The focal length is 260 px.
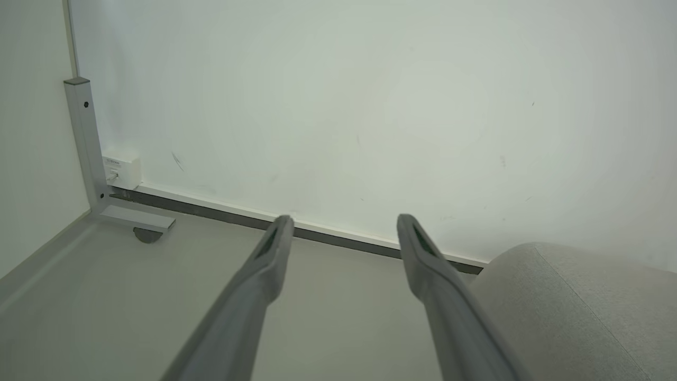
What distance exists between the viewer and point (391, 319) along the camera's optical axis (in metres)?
0.705

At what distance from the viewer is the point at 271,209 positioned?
81.2cm

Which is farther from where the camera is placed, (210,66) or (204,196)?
(204,196)

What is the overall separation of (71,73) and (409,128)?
29.15 inches

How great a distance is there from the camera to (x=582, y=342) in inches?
16.67

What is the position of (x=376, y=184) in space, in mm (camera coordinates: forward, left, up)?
(773, -112, 51)

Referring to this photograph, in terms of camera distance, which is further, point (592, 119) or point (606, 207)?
point (606, 207)

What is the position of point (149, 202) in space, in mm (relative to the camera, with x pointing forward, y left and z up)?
(764, 574, -3)

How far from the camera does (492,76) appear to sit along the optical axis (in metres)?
0.622

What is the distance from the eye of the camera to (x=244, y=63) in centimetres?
59.5

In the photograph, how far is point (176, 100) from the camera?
2.073 ft

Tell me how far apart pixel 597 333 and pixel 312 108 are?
73.2 cm

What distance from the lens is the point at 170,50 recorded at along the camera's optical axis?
575 mm

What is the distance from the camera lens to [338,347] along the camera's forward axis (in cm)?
59.4

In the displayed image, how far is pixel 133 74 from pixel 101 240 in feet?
1.391

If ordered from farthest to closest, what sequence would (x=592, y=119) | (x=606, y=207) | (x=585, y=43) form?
(x=606, y=207), (x=592, y=119), (x=585, y=43)

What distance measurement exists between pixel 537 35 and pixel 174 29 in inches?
32.75

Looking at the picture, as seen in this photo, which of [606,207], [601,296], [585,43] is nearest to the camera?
[601,296]

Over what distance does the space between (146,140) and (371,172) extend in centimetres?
62.6

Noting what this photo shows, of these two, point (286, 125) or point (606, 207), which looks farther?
point (606, 207)

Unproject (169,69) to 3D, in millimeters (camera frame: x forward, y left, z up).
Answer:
(596, 405, 316)

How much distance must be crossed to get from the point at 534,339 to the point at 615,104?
0.666m

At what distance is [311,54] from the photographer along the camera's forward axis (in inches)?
23.22
